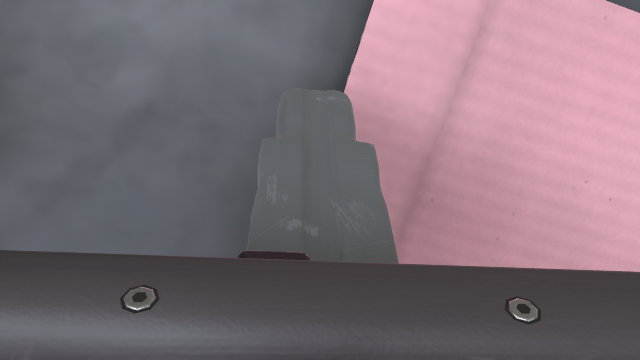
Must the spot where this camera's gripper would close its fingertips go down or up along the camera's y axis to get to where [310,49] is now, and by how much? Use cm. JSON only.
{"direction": "up", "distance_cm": 3.5}

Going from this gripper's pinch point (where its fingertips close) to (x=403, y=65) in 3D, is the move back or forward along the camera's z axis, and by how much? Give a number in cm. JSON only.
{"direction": "forward", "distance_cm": 3.7}

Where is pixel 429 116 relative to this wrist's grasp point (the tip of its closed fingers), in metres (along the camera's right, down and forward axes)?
(0.043, -0.006, 0.044)

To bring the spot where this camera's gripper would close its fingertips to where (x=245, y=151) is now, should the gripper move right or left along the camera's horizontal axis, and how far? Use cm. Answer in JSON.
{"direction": "left", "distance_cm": 2.9}

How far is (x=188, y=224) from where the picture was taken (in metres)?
0.229

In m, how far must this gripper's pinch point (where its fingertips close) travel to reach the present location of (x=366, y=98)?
0.046

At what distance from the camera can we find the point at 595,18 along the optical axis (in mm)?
200

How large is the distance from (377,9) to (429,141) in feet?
0.173

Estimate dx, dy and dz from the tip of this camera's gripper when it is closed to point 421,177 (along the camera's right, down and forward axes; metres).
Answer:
(0.041, 0.017, 0.051)

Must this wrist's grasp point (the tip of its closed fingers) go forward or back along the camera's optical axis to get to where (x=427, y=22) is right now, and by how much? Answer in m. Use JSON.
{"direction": "forward", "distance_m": 0.034}

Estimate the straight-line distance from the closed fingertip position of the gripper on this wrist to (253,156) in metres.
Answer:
0.069

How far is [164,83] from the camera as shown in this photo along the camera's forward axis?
8.57 inches

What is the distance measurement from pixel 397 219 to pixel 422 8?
80mm

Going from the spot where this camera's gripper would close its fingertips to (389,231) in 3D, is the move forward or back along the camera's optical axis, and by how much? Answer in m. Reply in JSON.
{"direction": "back", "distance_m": 0.057}

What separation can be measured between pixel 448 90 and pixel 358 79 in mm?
34

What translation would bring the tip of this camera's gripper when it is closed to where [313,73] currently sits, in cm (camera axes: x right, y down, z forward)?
(-0.1, -2.5, 5.9)

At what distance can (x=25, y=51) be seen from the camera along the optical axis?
0.690 feet

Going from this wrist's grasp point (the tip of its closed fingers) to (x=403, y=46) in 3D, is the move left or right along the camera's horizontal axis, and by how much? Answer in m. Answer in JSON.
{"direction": "right", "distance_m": 0.032}

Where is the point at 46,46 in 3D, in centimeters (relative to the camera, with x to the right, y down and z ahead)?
(-10.5, -5.1, 21.1)

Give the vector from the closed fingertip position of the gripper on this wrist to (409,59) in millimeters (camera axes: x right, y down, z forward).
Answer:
(34, -26, 37)
